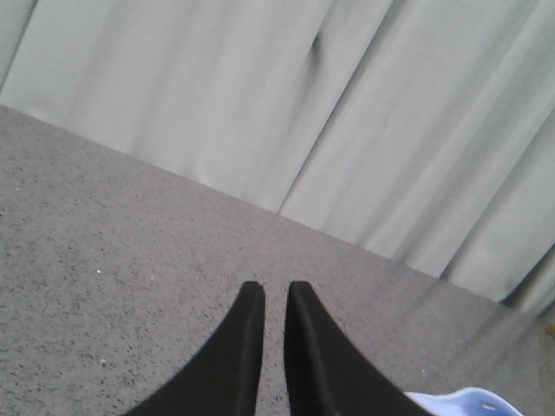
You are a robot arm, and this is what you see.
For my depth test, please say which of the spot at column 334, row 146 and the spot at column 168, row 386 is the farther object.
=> The spot at column 334, row 146.
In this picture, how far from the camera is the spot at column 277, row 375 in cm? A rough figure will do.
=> 39 centimeters.
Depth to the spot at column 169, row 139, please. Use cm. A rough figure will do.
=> 65 centimeters.
